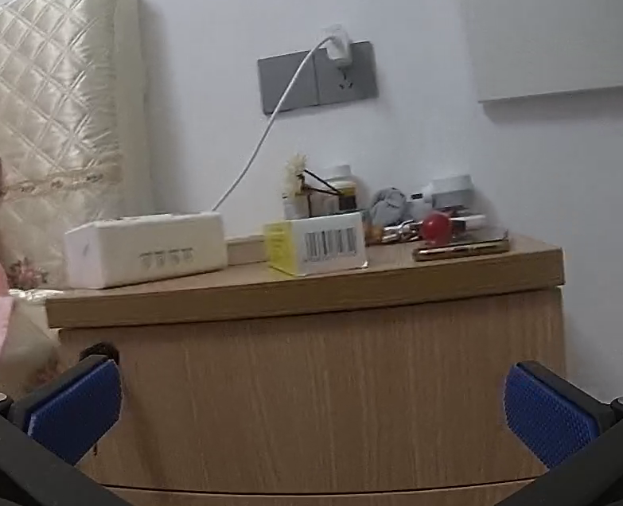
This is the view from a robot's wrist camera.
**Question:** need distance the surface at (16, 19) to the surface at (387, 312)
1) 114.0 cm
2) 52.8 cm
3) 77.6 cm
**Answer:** 3

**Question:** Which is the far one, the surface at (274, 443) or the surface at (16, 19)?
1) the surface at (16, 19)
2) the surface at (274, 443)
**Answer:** 1

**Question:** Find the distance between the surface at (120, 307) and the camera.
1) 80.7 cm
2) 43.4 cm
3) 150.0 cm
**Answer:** 2

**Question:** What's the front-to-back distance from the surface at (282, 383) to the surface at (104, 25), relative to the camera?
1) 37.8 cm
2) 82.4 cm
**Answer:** 1

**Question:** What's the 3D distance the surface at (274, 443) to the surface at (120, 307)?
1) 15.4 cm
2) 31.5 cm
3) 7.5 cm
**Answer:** 1

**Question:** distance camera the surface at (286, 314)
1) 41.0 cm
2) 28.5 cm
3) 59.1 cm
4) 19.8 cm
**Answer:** 1

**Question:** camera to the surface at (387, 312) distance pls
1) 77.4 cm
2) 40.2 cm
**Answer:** 2

